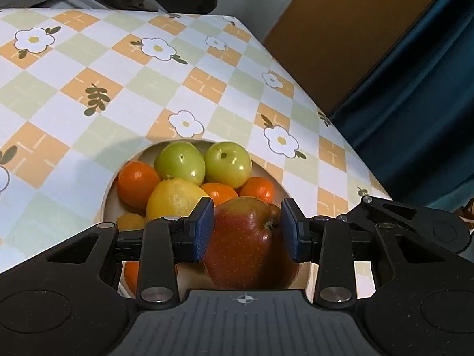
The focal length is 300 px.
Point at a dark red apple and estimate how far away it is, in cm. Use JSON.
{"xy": [246, 255], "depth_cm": 14.5}
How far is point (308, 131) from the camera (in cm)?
46.9
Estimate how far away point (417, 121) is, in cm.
63.9
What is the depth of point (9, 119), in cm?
22.6
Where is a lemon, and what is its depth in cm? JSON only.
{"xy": [172, 197], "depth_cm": 20.6}
